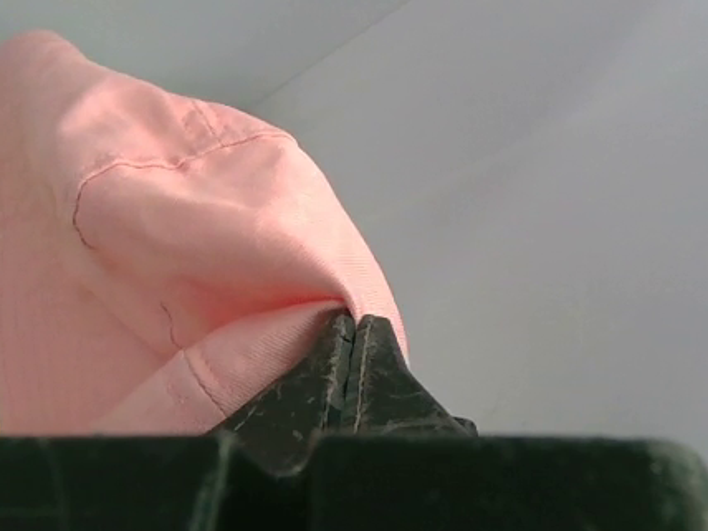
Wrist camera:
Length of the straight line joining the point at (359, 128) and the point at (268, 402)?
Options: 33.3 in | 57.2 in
33.3 in
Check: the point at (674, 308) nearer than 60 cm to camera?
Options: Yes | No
No
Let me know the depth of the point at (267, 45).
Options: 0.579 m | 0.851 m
0.851 m
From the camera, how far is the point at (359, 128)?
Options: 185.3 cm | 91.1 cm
91.1 cm
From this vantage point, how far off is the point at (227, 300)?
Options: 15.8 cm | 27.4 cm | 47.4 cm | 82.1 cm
15.8 cm
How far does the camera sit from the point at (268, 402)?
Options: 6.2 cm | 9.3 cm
9.3 cm
